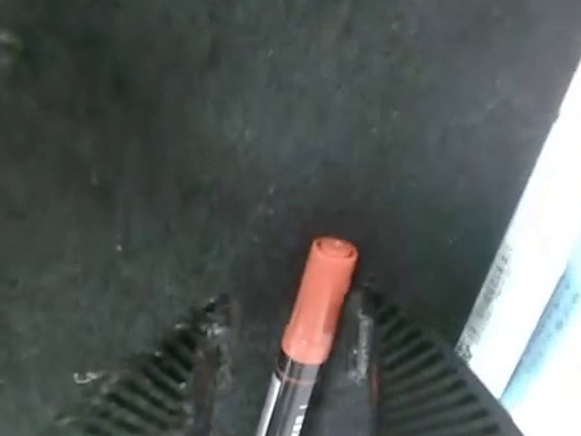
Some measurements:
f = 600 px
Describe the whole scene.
A marker with an orange-red cap and a dark body lies on a dark, speckled surface, reaching in from the bottom edge. Two blurry, ridged black gripper fingers sit on either side of it. Along the right side is a bright white edge with some light blue beside it.
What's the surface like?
Dark, nearly black, with small pale specks
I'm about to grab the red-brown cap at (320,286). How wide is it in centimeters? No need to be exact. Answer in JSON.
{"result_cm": 1}
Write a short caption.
A marker with a red cap lies between the ridged dark fingers of a gripper.
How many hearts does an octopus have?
Three hearts
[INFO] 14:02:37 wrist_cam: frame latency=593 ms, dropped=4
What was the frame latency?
The frame latency was 593 ms.
